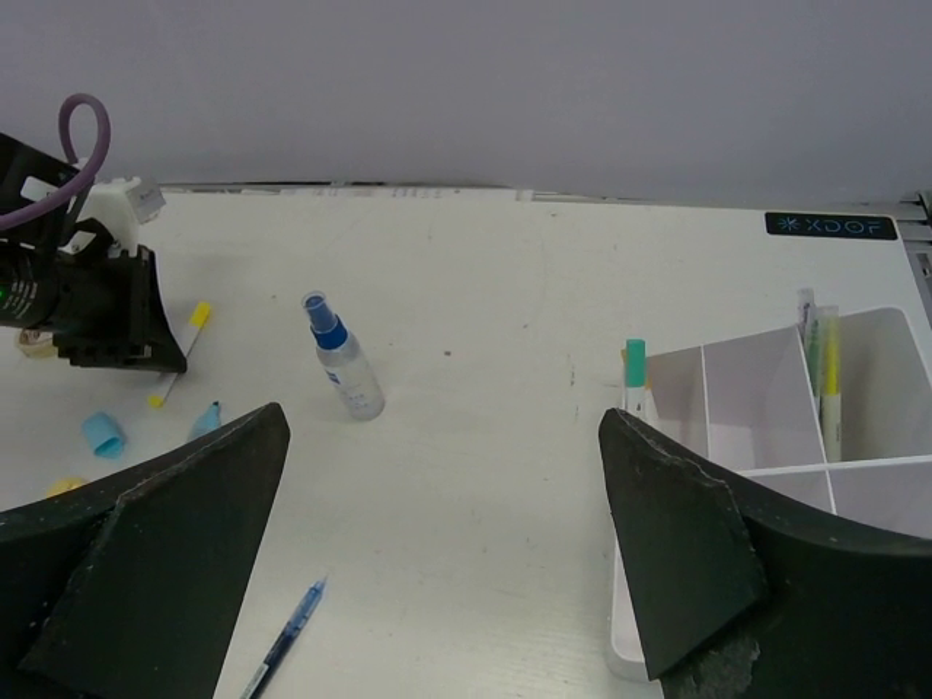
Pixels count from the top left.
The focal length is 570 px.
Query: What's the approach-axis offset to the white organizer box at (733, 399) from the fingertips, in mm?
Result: 148 millimeters.
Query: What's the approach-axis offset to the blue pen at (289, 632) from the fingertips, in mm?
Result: 13 millimeters.
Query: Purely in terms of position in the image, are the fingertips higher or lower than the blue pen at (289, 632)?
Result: Higher.
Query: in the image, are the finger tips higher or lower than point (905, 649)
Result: Higher.
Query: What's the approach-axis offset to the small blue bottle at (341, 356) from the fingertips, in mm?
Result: 180 millimeters.
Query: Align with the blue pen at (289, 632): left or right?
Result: Left.
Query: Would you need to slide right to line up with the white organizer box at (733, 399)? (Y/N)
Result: Y.
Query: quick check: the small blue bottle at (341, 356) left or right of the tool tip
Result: Left.
